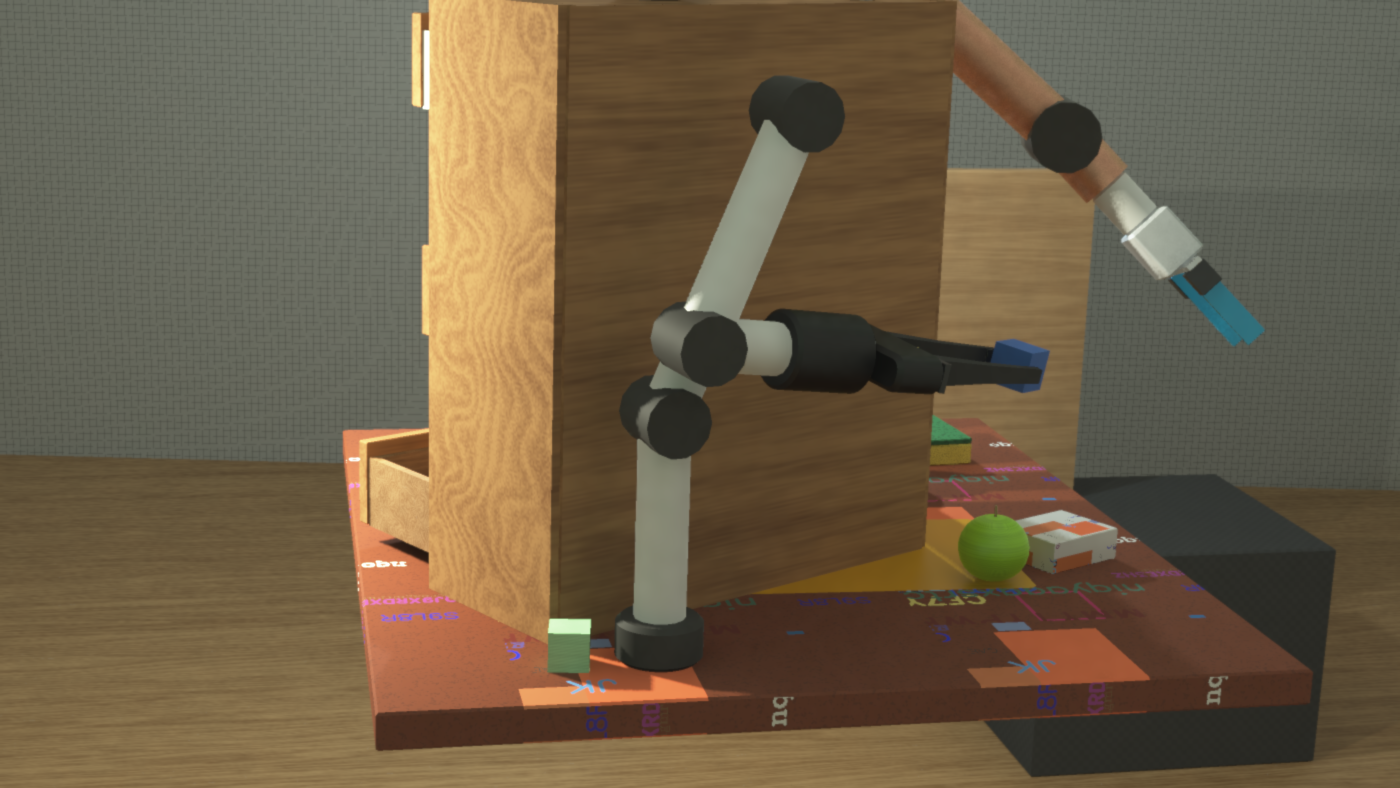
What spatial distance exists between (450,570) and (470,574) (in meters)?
0.029

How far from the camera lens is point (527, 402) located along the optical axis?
62.81 inches

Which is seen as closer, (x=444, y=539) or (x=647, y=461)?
(x=647, y=461)

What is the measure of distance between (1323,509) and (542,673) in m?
4.135

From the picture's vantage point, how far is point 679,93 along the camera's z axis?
5.213 ft

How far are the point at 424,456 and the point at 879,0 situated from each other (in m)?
0.579

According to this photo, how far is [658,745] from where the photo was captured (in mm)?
3689

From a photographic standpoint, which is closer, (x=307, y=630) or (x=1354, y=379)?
(x=307, y=630)

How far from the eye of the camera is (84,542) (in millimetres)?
4725

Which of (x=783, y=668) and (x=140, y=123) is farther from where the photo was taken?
(x=140, y=123)

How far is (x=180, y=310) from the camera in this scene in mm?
5347

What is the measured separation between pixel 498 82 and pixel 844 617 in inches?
20.63

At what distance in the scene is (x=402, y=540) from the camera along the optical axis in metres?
1.813

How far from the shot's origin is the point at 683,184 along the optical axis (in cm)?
161.0

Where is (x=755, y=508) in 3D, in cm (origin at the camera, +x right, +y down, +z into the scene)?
(4.7, 9.7, 173.5)

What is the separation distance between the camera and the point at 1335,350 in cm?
541.6

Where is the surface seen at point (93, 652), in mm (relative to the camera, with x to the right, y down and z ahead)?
(-1203, 513, 4050)
